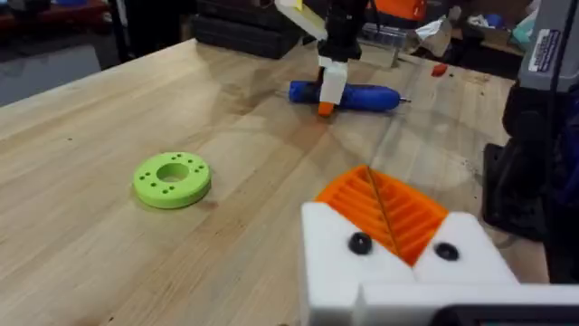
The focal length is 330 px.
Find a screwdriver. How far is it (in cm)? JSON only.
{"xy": [365, 98], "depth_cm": 60.0}
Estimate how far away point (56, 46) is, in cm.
134.5
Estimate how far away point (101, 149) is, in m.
0.456
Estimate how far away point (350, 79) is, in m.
0.737
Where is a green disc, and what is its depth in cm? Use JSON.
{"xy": [172, 179], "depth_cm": 41.5}
